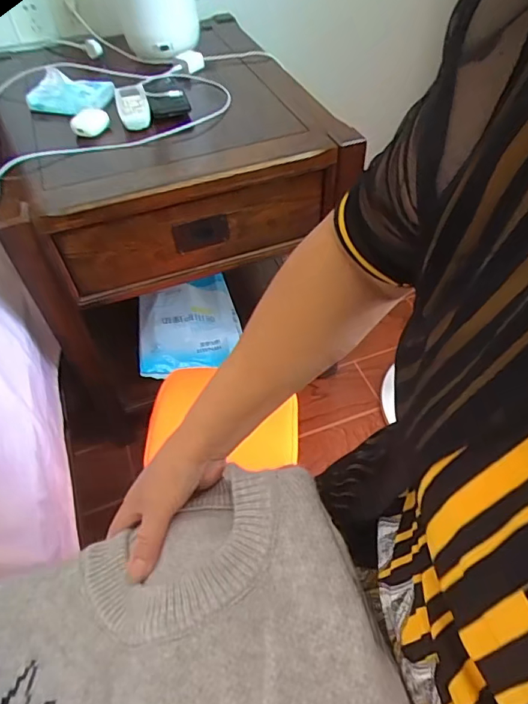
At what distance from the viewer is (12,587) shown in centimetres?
36.5

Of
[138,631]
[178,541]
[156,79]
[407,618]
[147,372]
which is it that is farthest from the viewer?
[147,372]

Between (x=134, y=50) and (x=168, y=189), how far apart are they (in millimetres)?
581

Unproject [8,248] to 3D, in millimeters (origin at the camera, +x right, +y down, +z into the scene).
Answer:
(-363, -147, 677)

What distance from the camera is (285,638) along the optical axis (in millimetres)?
293

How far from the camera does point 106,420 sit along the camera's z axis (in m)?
1.01

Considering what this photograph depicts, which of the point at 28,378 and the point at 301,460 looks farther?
the point at 301,460

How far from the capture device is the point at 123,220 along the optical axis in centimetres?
70.4

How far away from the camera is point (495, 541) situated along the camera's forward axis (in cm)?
18.4

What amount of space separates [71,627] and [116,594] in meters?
0.04

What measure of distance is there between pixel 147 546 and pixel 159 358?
715mm

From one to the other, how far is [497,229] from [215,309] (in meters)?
1.02

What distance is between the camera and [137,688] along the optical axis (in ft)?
0.93

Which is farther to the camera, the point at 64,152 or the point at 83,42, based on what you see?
the point at 83,42

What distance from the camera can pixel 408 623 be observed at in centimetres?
26.3

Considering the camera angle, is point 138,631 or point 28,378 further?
point 28,378

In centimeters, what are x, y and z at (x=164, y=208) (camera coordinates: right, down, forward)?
(-14.9, -21.4, 71.3)

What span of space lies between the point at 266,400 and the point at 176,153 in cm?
57.6

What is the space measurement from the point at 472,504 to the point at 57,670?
0.29 metres

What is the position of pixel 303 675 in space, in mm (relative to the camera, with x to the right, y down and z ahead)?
(23, 189, 278)

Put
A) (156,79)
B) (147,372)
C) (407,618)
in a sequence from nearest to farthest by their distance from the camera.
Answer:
(407,618), (156,79), (147,372)

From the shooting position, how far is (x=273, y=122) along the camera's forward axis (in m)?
0.85

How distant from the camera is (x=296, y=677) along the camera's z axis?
0.28 m
